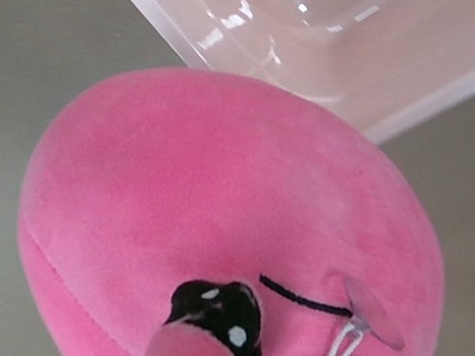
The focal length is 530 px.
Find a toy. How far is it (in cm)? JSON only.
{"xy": [211, 184], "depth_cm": 16.1}
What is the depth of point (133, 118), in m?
0.176
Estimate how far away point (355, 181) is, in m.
0.166
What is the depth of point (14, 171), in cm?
56.0
